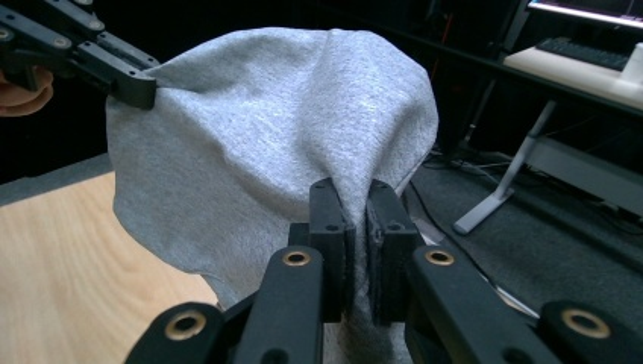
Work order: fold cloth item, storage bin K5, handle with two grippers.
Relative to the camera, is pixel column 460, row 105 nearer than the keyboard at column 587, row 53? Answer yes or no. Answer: no
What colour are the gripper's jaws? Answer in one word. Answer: Black
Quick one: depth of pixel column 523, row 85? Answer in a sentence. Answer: I'd say 92.7 cm.
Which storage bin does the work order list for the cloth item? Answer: The work order lists storage bin K5.
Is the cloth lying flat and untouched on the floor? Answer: No, it is being held up by grippers.
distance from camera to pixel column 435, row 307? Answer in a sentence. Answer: It's about 6.2 cm away.
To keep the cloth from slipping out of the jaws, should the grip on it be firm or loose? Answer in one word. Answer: Firm
